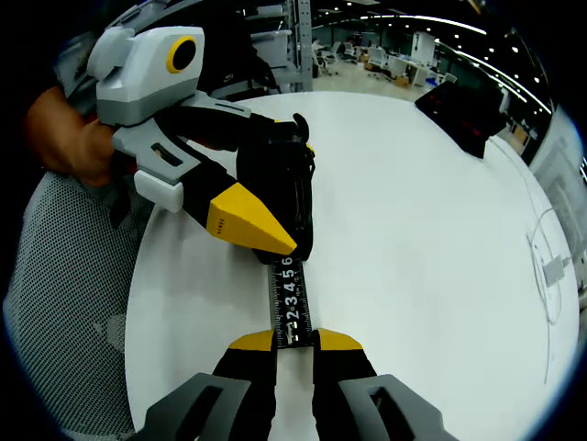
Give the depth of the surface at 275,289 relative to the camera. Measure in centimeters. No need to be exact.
12
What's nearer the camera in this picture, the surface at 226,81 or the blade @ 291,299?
blade @ 291,299
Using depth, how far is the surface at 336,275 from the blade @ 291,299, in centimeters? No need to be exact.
5
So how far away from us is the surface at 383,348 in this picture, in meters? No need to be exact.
0.12
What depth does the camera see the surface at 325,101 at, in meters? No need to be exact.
0.34
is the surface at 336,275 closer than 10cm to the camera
Nope.
